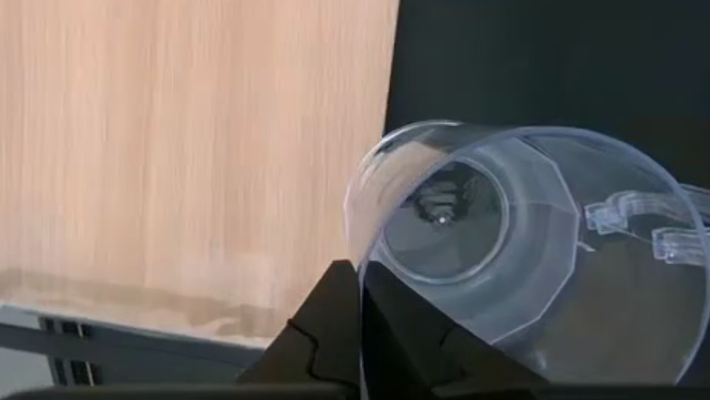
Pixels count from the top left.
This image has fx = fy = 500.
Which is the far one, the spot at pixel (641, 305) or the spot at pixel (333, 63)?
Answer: spot at pixel (333, 63)
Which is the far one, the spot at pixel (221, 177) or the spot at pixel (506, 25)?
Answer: spot at pixel (506, 25)
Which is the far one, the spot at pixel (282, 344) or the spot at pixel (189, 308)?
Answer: spot at pixel (189, 308)
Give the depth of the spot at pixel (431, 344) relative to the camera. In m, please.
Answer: 0.070
